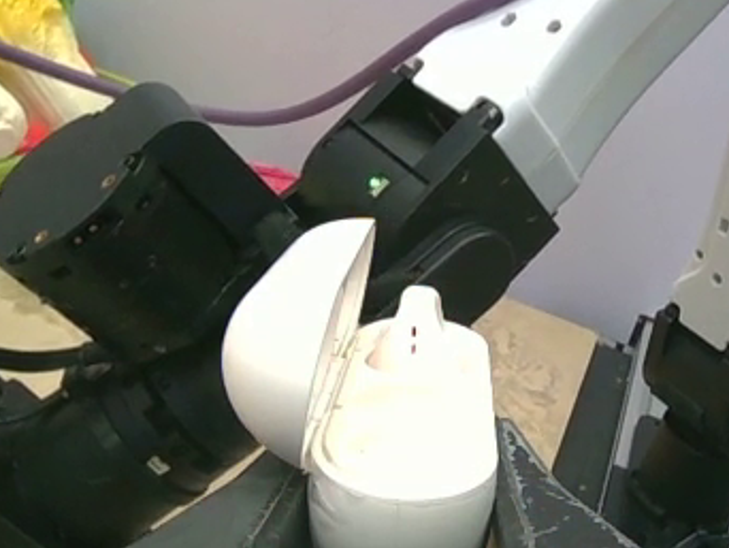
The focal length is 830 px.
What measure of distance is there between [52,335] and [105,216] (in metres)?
0.382

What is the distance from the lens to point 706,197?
725 mm

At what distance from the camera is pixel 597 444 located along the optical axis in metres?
0.590

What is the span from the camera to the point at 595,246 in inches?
30.70

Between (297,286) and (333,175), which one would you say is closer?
(297,286)

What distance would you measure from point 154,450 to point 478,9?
0.183 metres

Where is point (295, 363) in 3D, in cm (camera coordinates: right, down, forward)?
(-0.8, 1.1, 10.4)

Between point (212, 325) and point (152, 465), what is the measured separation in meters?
0.050

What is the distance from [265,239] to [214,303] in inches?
0.94

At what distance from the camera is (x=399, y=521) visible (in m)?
0.096

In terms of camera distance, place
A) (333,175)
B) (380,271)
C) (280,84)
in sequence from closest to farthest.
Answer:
(380,271), (333,175), (280,84)

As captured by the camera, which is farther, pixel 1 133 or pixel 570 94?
pixel 1 133

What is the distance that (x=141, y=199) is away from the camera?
0.225m

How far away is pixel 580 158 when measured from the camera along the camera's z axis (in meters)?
0.288

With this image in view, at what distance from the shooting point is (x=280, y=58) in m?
0.834

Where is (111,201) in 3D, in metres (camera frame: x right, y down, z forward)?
(-0.063, -0.018, 0.219)

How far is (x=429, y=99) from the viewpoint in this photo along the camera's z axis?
0.284 meters
